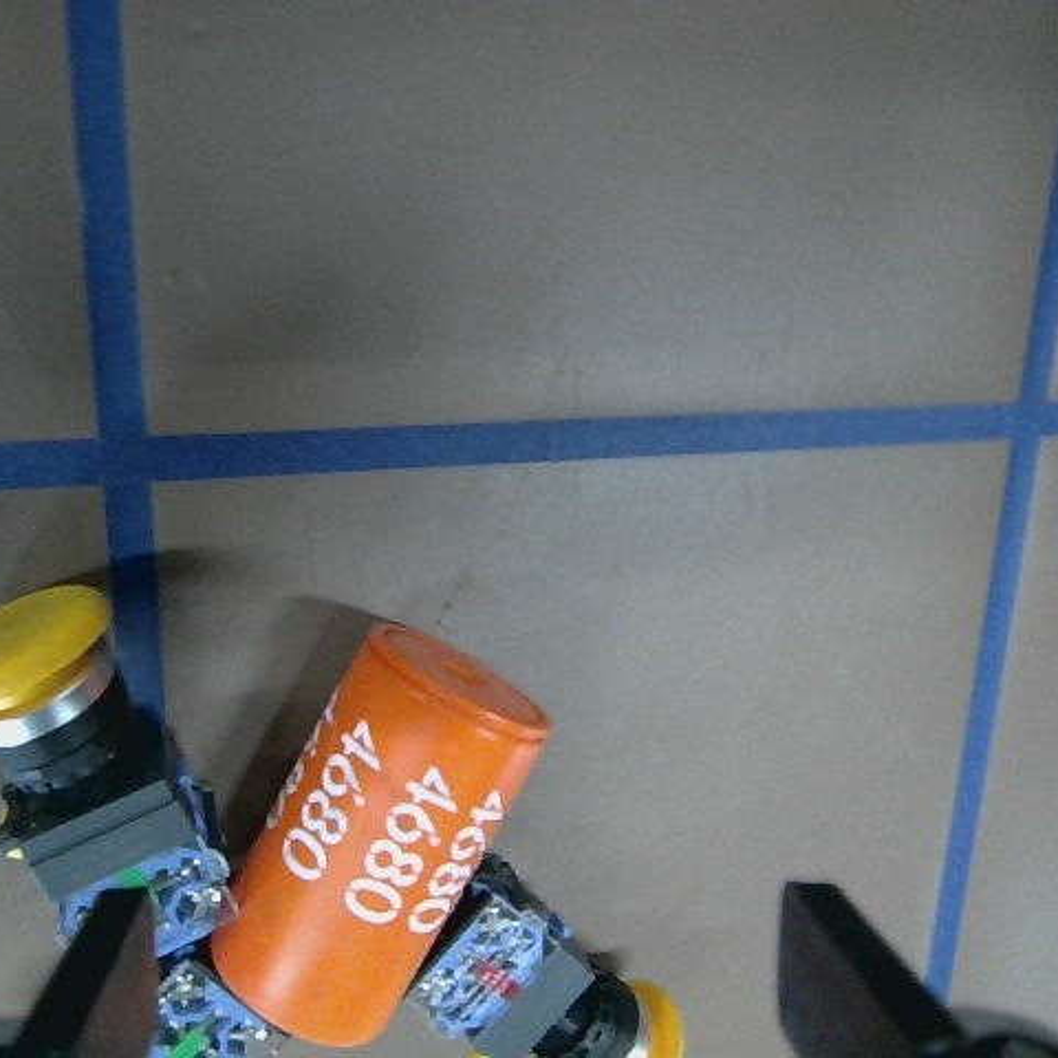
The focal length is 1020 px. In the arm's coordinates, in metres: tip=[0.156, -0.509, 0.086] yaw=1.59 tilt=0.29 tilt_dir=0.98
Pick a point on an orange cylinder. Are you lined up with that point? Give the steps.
Orange cylinder: at (389, 871)
Going straight down, the gripper lands at: (403, 767)
Gap right in the image ≈ -0.003 m
Gap up in the image ≈ -0.022 m
Image right, in the arm's axes = (cos(yaw), sin(yaw)) = (cos(1.59), sin(1.59)) = (-0.019, 1.000)
Image up, in the arm's axes = (-sin(yaw), cos(yaw)) = (-1.000, -0.019)
Move = gap right · image right + gap up · image up = -0.003 · (-0.019, 1.000) + (-0.022) · (-1.000, -0.019) = (0.022, -0.003) m
Target = tip + move = (0.156, -0.509) + (0.022, -0.003) = (0.178, -0.512) m
Distance to move = √(0.022² + (-0.003)²) = 0.022 m
Lined up (within 0.02 m)? 0.022 ≥ 0.02, so no
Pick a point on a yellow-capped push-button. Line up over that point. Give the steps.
Yellow-capped push-button: at (525, 981)
Going straight down, the gripper lands at: (403, 767)
Gap right in the image ≈ 0.033 m
Gap up in the image ≈ -0.068 m
Image right, in the arm's axes = (cos(yaw), sin(yaw)) = (cos(1.59), sin(1.59)) = (-0.019, 1.000)
Image up, in the arm's axes = (-sin(yaw), cos(yaw)) = (-1.000, -0.019)
Move = gap right · image right + gap up · image up = 0.033 · (-0.019, 1.000) + (-0.068) · (-1.000, -0.019) = (0.067, 0.034) m
Target = tip + move = (0.156, -0.509) + (0.067, 0.034) = (0.223, -0.475) m
Distance to move = √(0.067² + 0.034²) = 0.075 m
Lined up before the move (within 0.02 m)? 0.075 ≥ 0.02, so no
